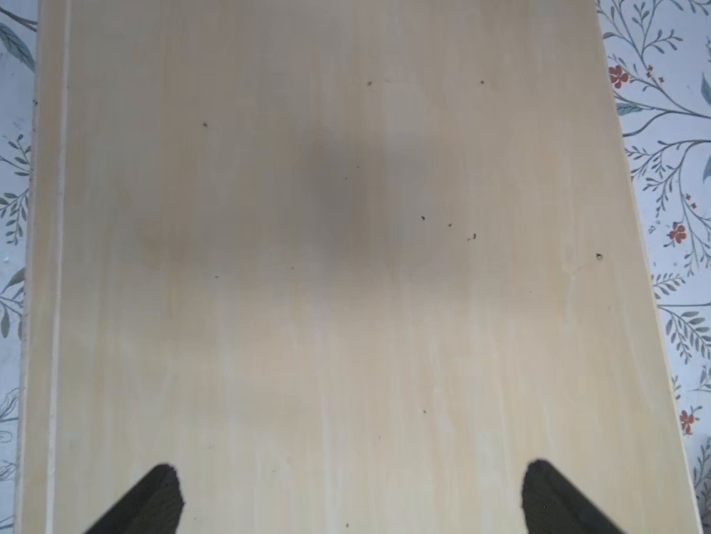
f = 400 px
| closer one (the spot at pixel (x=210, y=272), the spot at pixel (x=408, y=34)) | The spot at pixel (x=210, y=272). |
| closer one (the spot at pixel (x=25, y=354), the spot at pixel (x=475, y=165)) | The spot at pixel (x=25, y=354). |
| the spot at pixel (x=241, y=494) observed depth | 164 millimeters. |
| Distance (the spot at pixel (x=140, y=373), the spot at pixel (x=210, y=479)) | 49 millimeters. |
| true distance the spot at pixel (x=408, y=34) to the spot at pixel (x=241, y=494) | 224 millimeters. |
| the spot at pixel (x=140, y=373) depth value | 161 millimeters. |
